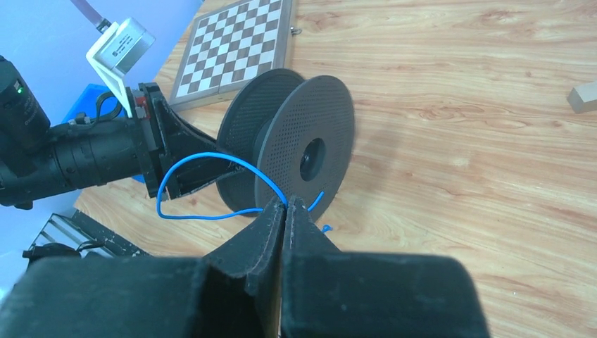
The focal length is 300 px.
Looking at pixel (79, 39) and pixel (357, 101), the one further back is pixel (79, 39).
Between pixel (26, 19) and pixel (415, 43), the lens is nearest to pixel (415, 43).
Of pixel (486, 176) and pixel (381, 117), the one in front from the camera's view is pixel (486, 176).
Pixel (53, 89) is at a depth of 65 cm.
